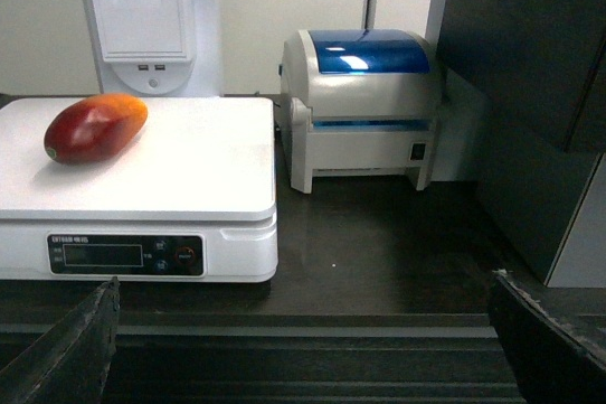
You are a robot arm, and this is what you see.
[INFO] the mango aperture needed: 6.3 centimetres
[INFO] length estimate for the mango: 10.5 centimetres
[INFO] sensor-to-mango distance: 41.5 centimetres
